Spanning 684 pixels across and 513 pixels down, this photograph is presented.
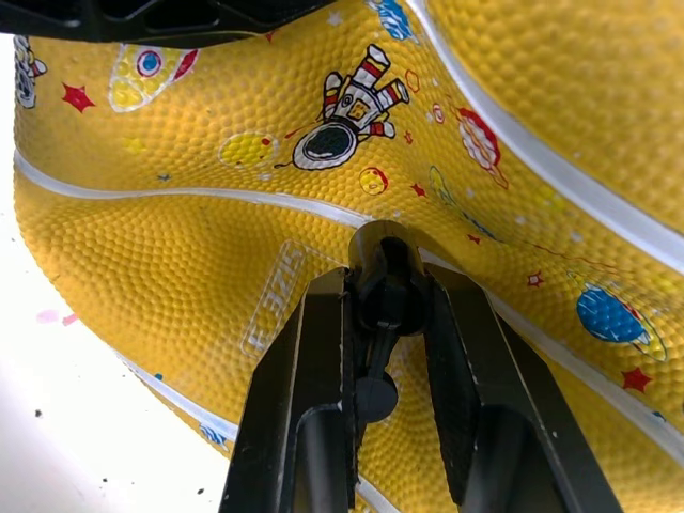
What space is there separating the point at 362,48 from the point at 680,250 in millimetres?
57

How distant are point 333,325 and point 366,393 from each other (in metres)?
0.023

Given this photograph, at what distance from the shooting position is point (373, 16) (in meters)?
0.066

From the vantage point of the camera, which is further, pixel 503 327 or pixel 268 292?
pixel 268 292

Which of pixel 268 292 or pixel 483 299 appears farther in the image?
pixel 268 292

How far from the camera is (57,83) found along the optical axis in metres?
0.070

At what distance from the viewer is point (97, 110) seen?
2.83 inches

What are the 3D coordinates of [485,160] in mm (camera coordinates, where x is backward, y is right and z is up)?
(-66, 23, 15)

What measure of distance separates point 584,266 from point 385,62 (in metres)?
0.049

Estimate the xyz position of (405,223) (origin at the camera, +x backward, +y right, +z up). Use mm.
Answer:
(-108, 16, 7)

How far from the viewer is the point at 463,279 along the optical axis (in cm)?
8.8

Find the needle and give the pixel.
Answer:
[386, 280]

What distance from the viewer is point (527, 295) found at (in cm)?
9.1

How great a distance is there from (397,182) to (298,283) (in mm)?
35

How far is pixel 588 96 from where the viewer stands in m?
0.052

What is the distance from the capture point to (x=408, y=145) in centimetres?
8.9

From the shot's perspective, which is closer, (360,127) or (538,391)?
(538,391)

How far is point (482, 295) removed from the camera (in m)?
0.082
